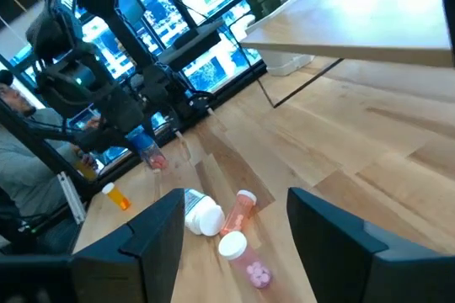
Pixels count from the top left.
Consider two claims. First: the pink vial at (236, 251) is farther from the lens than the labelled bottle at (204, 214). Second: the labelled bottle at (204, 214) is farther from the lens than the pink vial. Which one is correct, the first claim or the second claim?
The second claim.
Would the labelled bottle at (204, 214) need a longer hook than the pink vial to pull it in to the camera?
Yes.
